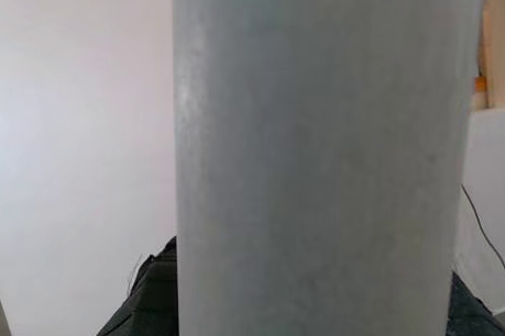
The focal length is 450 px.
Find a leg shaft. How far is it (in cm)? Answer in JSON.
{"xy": [320, 191], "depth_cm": 5.2}
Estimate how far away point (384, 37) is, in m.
0.05
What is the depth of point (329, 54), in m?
0.05
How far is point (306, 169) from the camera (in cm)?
5.2
